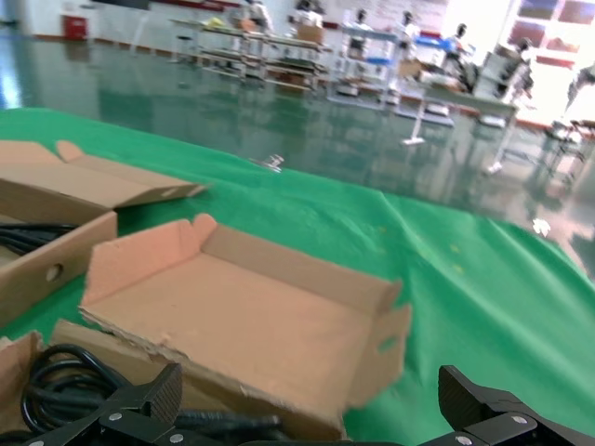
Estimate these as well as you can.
[INFO] the surface at [517, 276] distance to camera: 0.507 m
[INFO] farther object (the surface at [435, 258] | the surface at [267, 106]): the surface at [267, 106]
[INFO] farthest of the surface at [472, 26] and the surface at [493, 90]: the surface at [472, 26]
[INFO] the surface at [575, 341] depth from viewpoint: 0.402 m
[INFO] the surface at [112, 329] camera depth: 0.292 m
